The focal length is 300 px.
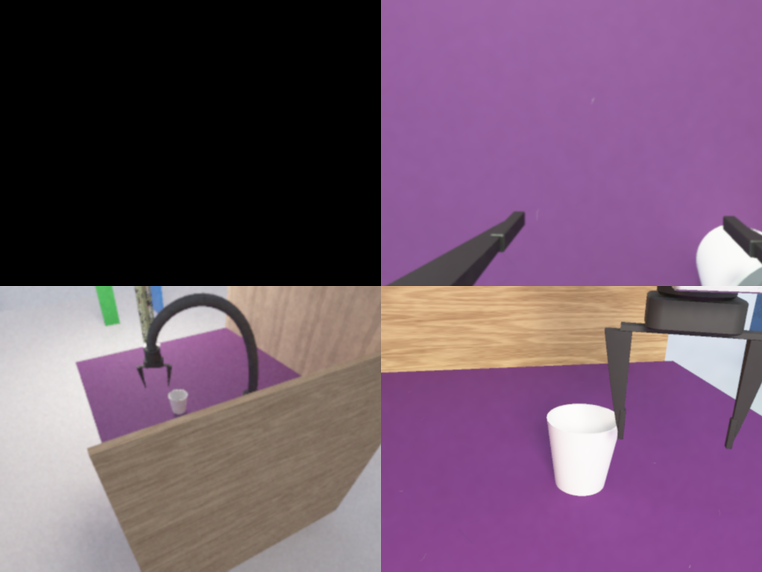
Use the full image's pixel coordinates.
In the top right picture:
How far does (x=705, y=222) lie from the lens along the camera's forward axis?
9.32 inches

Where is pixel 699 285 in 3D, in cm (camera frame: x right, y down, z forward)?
(10.5, 11.7, 24.0)

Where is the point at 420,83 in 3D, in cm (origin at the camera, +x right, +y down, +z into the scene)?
(-12.2, -4.9, 26.3)

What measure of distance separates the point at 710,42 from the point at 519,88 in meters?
0.157

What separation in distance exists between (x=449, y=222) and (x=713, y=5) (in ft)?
0.909

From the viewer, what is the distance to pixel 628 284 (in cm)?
24.8

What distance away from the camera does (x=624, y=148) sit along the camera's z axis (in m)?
0.242

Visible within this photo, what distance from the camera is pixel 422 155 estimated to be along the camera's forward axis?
26.6 cm

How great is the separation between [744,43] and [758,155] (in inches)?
3.52

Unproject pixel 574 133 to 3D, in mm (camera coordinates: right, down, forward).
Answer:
(3, -8, 247)

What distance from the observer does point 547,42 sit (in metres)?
0.246

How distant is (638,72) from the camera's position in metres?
0.237

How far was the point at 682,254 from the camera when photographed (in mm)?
241

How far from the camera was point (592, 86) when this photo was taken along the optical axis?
24.3 cm

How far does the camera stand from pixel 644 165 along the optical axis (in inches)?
9.48
